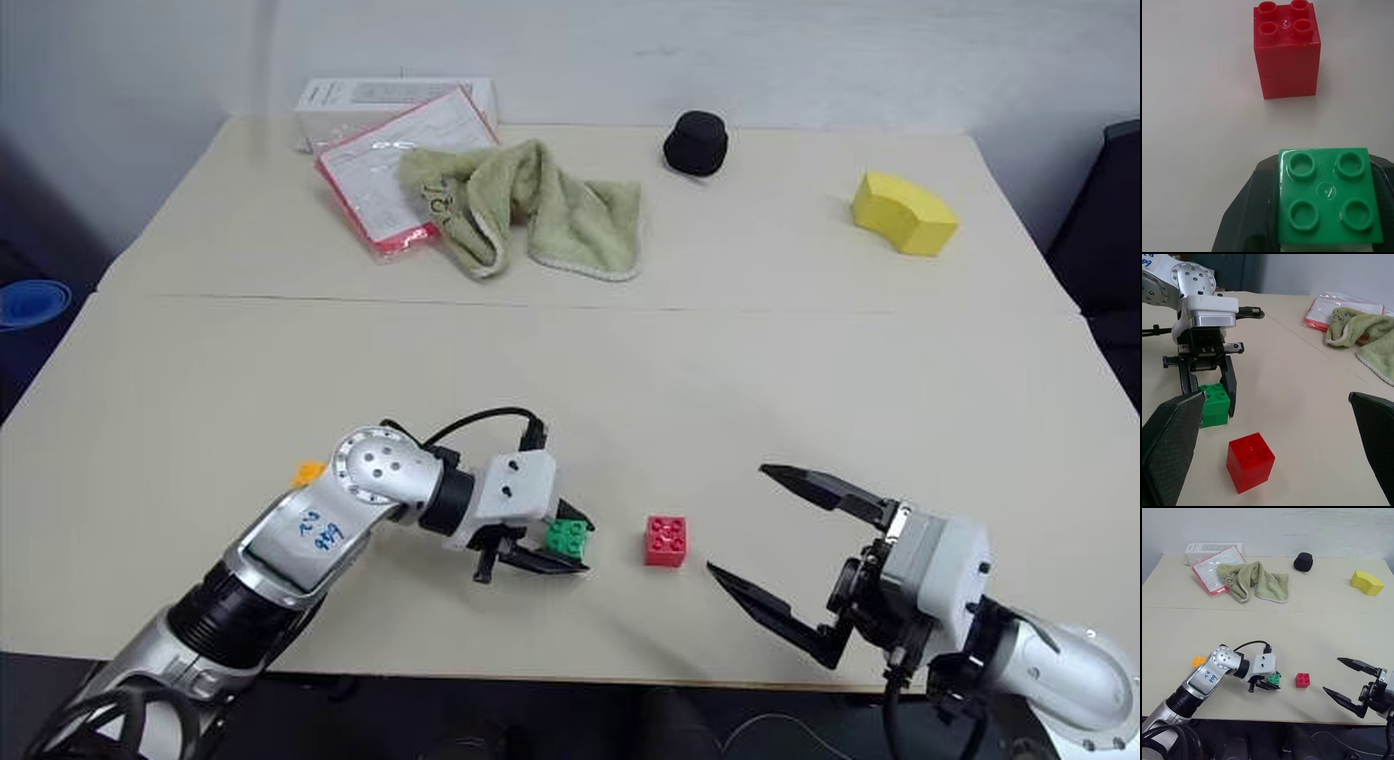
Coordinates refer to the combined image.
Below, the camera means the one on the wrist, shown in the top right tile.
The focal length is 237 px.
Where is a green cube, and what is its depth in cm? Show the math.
Location: (1328, 199)
Endpoints: (1279, 196), (1375, 195)
Apparent span = sqrt((1375 - 1279)**2 + (196 - 195)**2) = 96 px
Actual span ~ 3.0 cm
Distance from the camera = focal length * actual span / apparent span = 237 * 3.0 / 96 = 7.4 cm
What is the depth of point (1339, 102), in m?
0.14
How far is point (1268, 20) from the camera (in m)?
0.12
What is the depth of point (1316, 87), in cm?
14.2
